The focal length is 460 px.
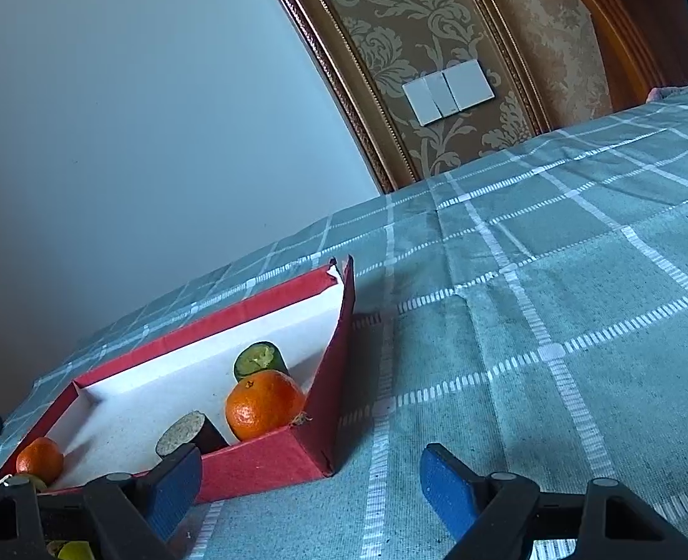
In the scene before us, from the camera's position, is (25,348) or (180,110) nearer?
(180,110)

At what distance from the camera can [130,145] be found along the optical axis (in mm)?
869

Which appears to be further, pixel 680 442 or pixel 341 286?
pixel 341 286

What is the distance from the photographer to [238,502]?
0.678 ft

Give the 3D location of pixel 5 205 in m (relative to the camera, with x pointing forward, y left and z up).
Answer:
(0.859, 0.767, 0.200)

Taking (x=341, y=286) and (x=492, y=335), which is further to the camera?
(x=341, y=286)

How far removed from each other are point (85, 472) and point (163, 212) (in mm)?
706

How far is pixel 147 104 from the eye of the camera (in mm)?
851

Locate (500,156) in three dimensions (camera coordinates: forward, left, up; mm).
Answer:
(600, -213, 172)

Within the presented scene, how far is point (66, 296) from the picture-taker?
3.065 ft

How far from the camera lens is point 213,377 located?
0.353 metres

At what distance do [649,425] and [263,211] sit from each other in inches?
34.18

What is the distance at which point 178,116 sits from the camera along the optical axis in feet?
2.842

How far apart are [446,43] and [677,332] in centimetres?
82.2

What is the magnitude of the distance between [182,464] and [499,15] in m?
1.008

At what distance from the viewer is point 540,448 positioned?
0.160 metres

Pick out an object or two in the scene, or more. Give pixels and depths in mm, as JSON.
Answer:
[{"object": "teal checked tablecloth", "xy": [597, 330], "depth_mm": 206}, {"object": "white switch plate", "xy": [443, 93], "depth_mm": 853}]

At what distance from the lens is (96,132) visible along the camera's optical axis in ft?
2.794
